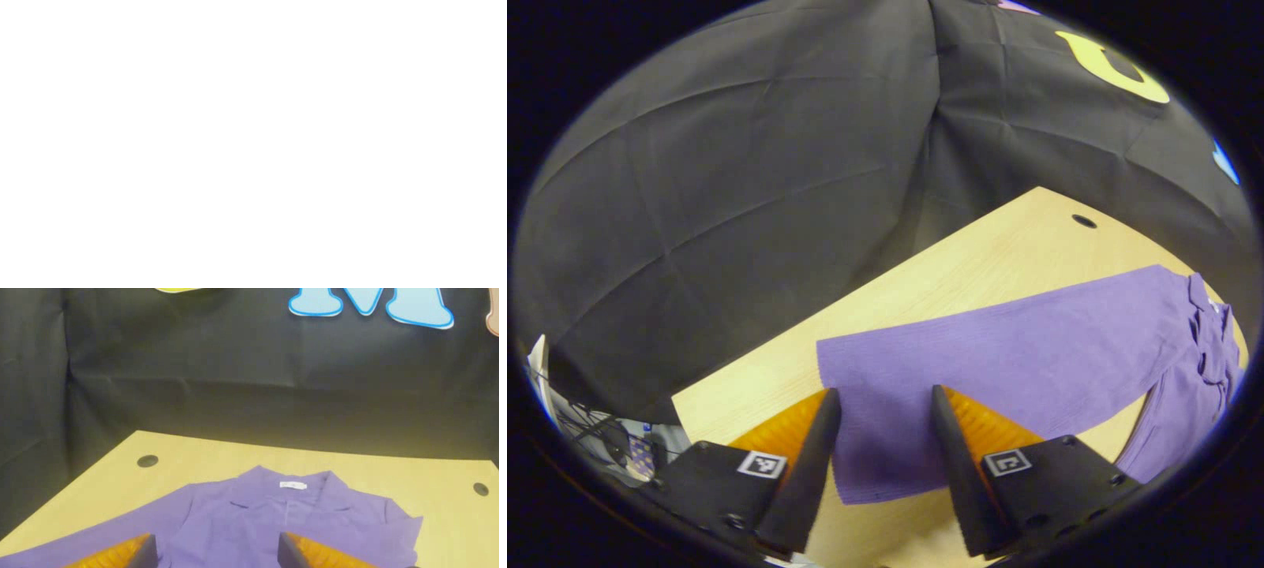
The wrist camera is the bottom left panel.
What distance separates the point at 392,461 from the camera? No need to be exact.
53 centimetres
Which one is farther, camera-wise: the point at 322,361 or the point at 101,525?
The point at 322,361
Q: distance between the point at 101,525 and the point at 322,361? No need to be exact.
56 centimetres
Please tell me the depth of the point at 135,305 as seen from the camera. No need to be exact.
55 centimetres
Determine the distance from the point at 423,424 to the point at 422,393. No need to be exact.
9 centimetres
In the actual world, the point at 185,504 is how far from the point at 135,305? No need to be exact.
60 centimetres
